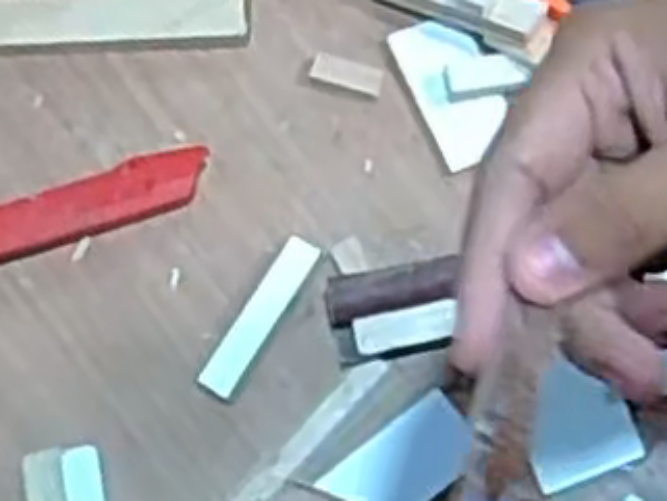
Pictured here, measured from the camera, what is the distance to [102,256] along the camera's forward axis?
2.536 ft

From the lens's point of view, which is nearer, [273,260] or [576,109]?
[576,109]

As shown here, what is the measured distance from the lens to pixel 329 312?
2.373 ft

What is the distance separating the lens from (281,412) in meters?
0.746

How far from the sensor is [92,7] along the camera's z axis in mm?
800

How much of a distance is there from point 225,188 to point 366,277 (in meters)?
0.101

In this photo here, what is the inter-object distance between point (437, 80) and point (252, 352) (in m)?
0.176

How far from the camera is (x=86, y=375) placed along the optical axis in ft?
2.504

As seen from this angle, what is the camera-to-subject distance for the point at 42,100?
809 millimetres

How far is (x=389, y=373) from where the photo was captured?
0.732 m

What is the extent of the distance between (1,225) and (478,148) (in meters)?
0.249

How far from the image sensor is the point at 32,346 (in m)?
0.769

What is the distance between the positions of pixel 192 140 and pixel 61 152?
0.235ft

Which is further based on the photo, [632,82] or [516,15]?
[516,15]

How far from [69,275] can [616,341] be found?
504 mm

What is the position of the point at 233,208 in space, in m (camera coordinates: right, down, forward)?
(-0.051, -0.022, 0.771)

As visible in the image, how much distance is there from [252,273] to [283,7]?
0.151 meters

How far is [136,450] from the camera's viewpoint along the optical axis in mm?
752

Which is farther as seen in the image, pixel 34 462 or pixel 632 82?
pixel 34 462

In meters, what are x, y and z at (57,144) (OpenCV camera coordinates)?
(-0.146, -0.057, 0.802)

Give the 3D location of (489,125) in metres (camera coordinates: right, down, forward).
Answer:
(0.083, -0.067, 0.755)
